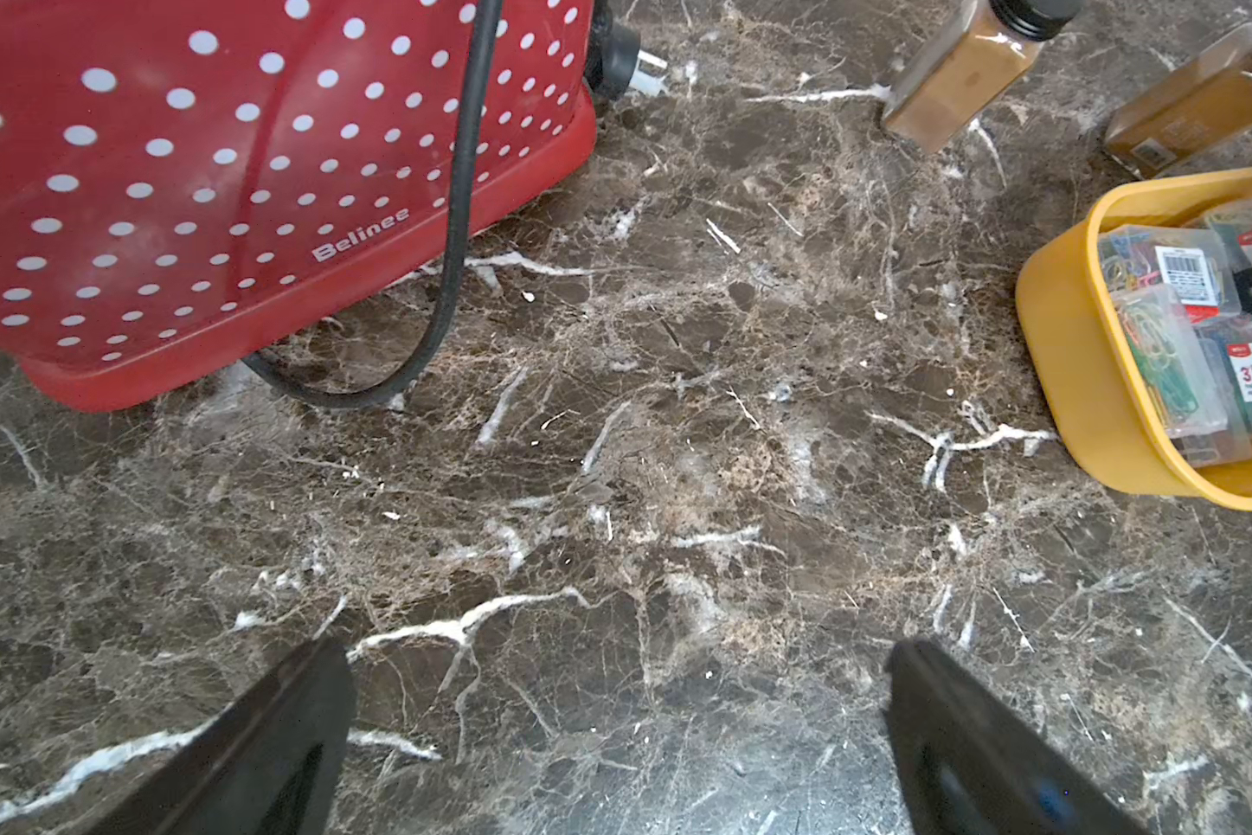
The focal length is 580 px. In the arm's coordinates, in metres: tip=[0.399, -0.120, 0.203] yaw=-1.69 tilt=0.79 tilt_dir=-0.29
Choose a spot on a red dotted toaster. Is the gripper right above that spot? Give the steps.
Red dotted toaster: pixel (180, 106)
Spot straight below the gripper: (547, 582)
Offset right in the image ≈ -0.109 m
Offset up in the image ≈ 0.120 m
Image right, in the arm's axes = (cos(yaw), sin(yaw)) = (cos(-1.69), sin(-1.69)) = (-0.119, -0.993)
Image up, in the arm's axes = (-sin(yaw), cos(yaw)) = (0.993, -0.119)
Move = offset right · image right + offset up · image up = -0.109 · (-0.119, -0.993) + 0.120 · (0.993, -0.119) = (0.132, 0.094) m
Target = tip + move = (0.399, -0.120) + (0.132, 0.094) = (0.531, -0.026) m
Length of the move = √(0.132² + 0.094²) = 0.162 m
Lined up (within 0.02 m)? 0.162 ≥ 0.02, so no
